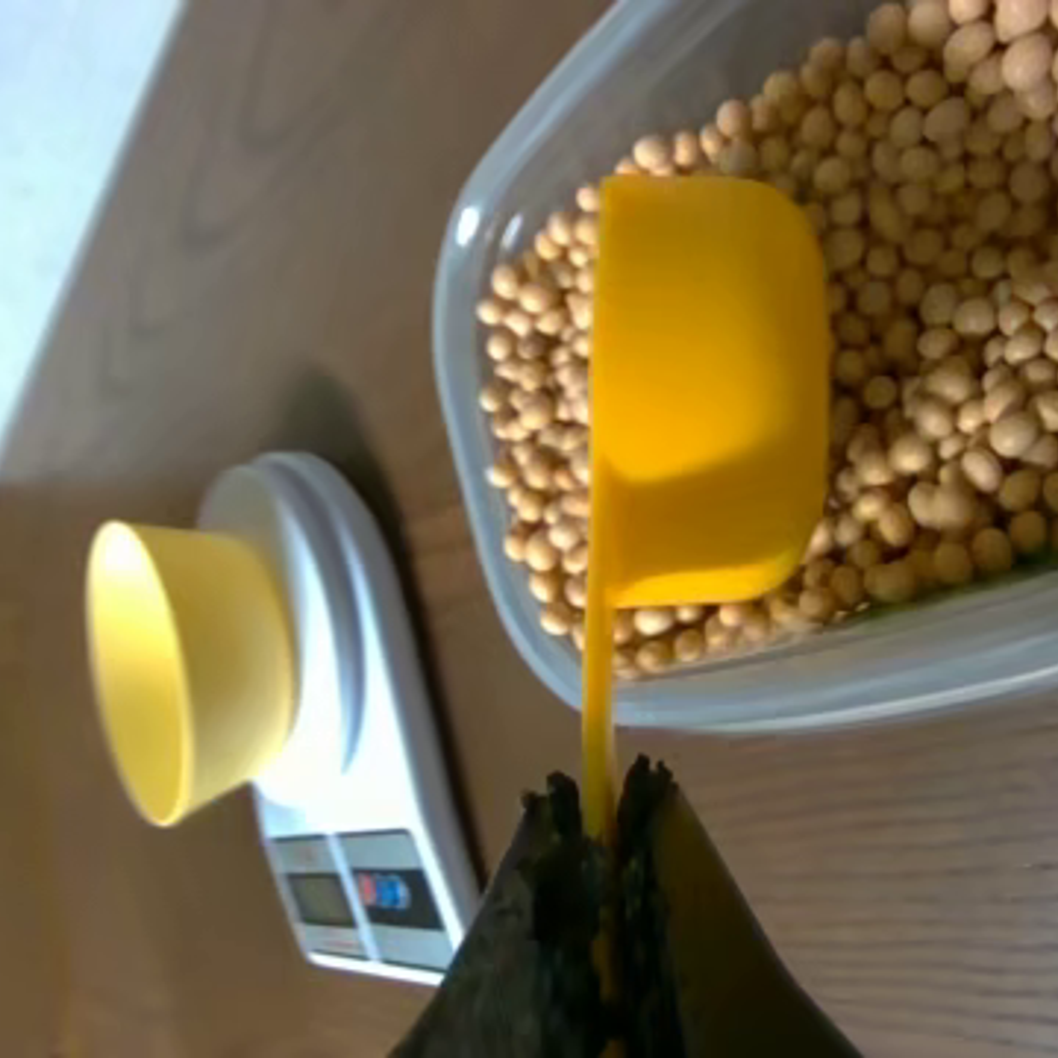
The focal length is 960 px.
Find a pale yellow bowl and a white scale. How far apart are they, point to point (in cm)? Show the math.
Pale yellow bowl: pixel (186, 603), depth: about 33.3 cm
White scale: pixel (362, 836), depth: about 37.1 cm
Difference in the image plane: about 10.8 cm
Depth difference = 37.1 - 33.3 = 3.8 cm
Total distance = sqrt(difference in the image plane^2 + depth difference^2) = sqrt(10.8^2 + 3.8^2) = 11.4 cm
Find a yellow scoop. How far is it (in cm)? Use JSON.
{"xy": [709, 383], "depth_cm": 12.3}
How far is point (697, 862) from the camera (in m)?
0.074
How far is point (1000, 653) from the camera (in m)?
0.123
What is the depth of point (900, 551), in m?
0.154
